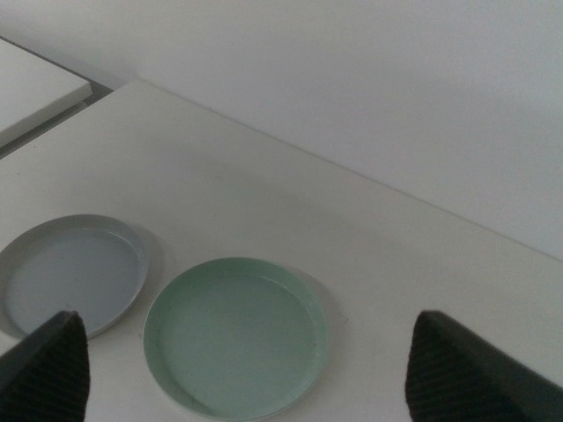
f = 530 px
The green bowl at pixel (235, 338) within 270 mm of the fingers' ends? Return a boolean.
false
